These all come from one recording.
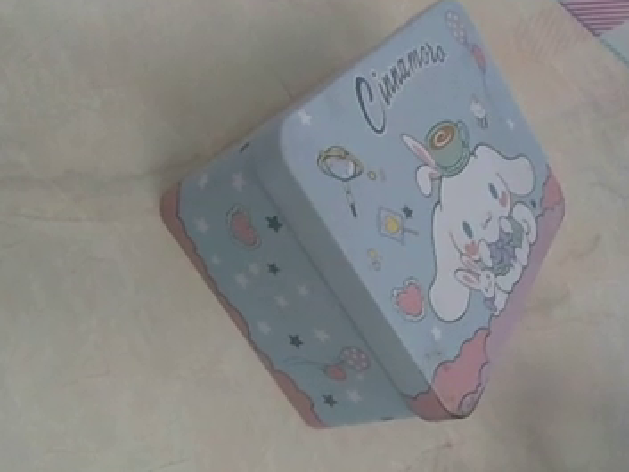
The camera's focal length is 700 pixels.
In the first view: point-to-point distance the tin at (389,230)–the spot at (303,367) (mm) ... 69
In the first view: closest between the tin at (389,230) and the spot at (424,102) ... tin at (389,230)
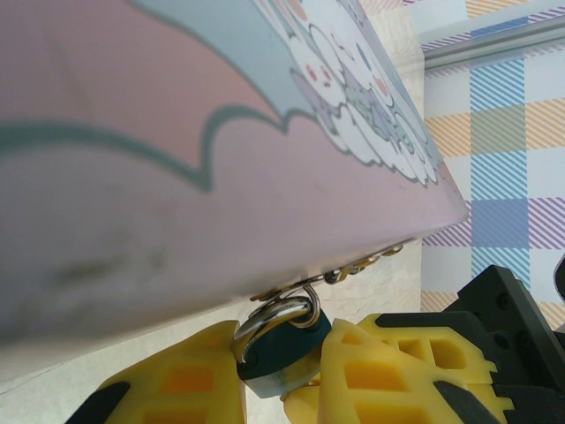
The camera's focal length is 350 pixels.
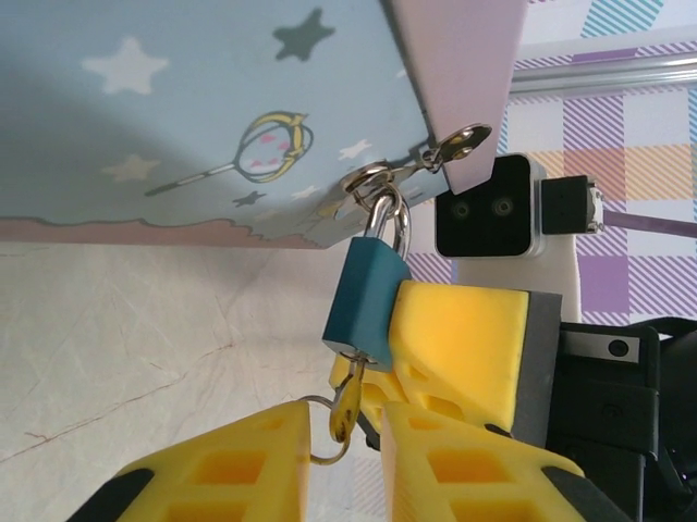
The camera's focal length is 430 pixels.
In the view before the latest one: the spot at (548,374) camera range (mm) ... 115
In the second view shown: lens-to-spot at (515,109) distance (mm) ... 636
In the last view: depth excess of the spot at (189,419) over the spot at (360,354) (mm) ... 92
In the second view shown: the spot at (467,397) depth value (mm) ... 59
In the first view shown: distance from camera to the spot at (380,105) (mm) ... 271
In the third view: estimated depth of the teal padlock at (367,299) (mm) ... 87
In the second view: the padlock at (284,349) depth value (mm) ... 76
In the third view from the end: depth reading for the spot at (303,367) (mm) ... 281
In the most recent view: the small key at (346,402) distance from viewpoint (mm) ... 91
